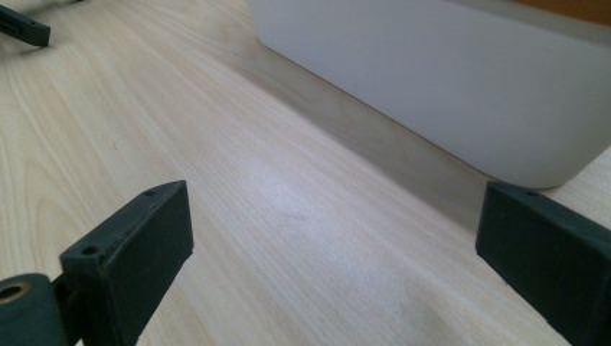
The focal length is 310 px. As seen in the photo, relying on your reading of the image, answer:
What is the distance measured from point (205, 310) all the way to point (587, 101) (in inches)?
6.50

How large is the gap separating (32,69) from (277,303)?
0.306m

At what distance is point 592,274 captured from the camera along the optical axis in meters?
0.062

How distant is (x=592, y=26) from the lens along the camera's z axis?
0.088m

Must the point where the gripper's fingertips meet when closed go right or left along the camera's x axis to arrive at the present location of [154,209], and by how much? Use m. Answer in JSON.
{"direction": "left", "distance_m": 0.044}

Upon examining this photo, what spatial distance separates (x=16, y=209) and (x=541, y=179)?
279mm

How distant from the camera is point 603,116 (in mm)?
108

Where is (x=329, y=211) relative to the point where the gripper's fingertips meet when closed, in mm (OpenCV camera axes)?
(3, 13, 45)

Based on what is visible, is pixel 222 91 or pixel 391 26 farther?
pixel 222 91

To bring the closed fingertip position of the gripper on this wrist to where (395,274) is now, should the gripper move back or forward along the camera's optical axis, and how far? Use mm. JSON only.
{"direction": "forward", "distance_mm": 23}

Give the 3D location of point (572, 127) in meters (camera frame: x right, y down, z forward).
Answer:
(0.099, -0.017, 0.115)

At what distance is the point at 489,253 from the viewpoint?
0.297 ft

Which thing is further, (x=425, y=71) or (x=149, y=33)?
(x=149, y=33)

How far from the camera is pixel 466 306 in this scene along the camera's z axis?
0.125 metres

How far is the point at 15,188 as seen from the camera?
0.191m

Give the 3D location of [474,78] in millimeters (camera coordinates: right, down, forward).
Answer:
(70, -39, 128)

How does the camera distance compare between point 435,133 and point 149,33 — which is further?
point 149,33

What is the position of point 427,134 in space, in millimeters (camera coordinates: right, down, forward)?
(67, -21, 171)

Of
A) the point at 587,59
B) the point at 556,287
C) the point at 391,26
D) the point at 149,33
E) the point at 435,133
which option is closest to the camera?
the point at 556,287

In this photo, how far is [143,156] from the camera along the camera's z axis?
0.640ft

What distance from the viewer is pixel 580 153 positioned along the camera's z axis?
12.6cm

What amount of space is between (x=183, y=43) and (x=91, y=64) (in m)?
0.082

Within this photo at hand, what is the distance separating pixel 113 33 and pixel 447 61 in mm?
307

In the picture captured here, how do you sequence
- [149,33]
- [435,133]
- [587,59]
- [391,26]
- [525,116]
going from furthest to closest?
[149,33]
[435,133]
[391,26]
[525,116]
[587,59]

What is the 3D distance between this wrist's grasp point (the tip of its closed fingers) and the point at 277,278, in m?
0.054

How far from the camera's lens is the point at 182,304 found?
0.453ft

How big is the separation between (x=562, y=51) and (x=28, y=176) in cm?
27.7
